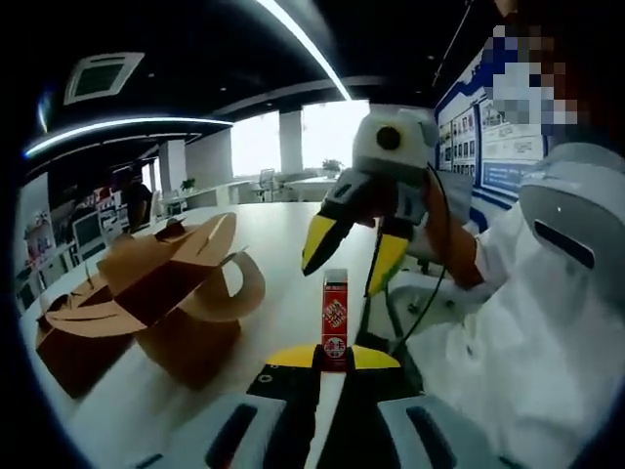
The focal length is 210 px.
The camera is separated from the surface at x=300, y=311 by twenty-five centimetres.
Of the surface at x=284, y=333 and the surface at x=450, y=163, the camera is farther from the surface at x=450, y=163.
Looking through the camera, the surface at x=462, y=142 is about two hundred four centimetres away.
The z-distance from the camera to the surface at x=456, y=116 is two hundred four centimetres.
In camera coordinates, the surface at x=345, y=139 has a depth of three hundred seventy-six centimetres.
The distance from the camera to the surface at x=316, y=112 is three hundred sixty-two centimetres.
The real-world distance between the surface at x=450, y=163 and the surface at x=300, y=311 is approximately three hundred thirty-seven centimetres.
